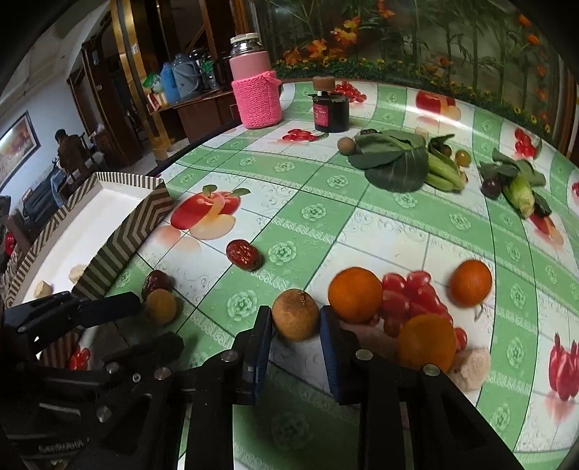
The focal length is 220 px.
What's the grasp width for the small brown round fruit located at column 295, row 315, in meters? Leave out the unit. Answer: 0.024
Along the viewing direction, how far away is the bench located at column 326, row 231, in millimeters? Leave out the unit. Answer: 172
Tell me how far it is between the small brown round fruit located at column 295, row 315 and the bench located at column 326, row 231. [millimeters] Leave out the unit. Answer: 85
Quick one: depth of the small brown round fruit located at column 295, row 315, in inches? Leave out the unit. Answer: 4.2
